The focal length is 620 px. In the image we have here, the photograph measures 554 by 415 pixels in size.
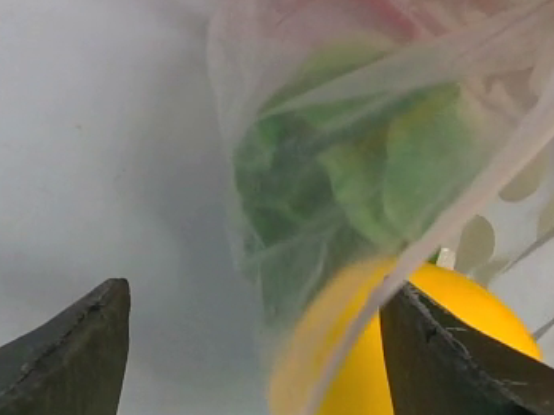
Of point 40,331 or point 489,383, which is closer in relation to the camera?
point 489,383

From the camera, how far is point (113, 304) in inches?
5.22

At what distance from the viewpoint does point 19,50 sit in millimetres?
332

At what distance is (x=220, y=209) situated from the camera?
341mm

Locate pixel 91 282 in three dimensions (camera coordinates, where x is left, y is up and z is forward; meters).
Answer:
(0.094, -0.037, 0.312)

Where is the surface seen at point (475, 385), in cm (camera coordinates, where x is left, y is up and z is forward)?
(-2.8, -2.5, 8.9)

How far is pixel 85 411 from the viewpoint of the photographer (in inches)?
4.37

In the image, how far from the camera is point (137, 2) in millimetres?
362

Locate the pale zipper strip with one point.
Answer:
(339,360)

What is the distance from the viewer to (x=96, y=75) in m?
0.342

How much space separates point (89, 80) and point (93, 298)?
23.5 cm

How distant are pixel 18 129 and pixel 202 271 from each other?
0.396 feet

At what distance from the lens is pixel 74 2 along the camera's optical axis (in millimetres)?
350

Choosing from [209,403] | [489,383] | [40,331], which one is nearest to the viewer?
[489,383]

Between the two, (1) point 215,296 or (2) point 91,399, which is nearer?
(2) point 91,399

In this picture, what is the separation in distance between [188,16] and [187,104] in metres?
0.057

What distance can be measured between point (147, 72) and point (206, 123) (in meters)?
0.044

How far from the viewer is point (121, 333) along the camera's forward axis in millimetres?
141
